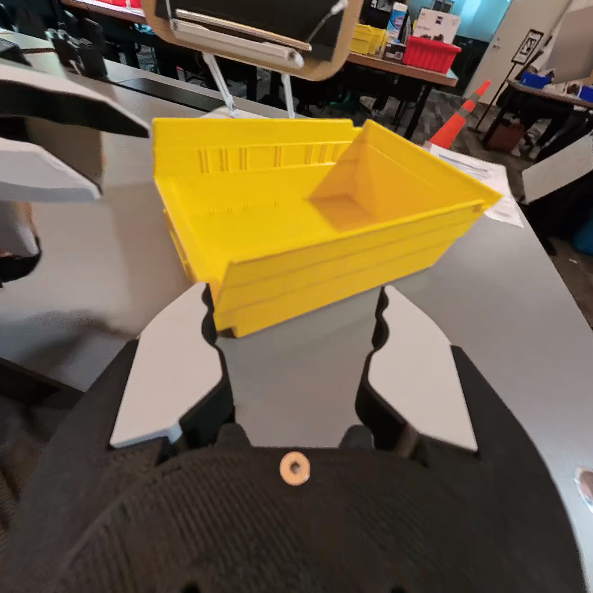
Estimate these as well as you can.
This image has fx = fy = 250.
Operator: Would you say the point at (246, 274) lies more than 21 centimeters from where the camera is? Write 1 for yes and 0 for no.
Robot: 0
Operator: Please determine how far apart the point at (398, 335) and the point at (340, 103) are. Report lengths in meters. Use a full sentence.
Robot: The segment joining the point at (398, 335) and the point at (340, 103) has a length of 4.090 meters.
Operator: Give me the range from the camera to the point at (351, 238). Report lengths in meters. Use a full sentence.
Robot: Relative to the camera, the point at (351, 238) sits at a depth of 0.171 meters.
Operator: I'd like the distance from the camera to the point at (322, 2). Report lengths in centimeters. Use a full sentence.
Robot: The z-distance from the camera to the point at (322, 2) is 34.7 centimeters.
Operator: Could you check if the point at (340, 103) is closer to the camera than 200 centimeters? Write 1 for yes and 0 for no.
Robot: 0
